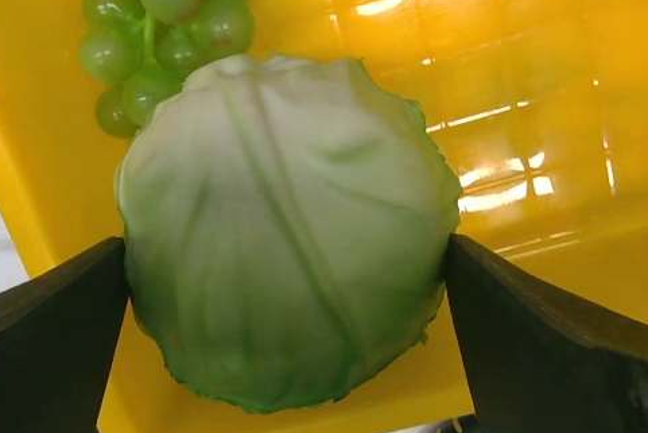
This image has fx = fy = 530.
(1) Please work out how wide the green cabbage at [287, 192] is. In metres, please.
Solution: Best guess: 0.08 m.
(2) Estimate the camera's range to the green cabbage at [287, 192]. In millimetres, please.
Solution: Around 115 mm.
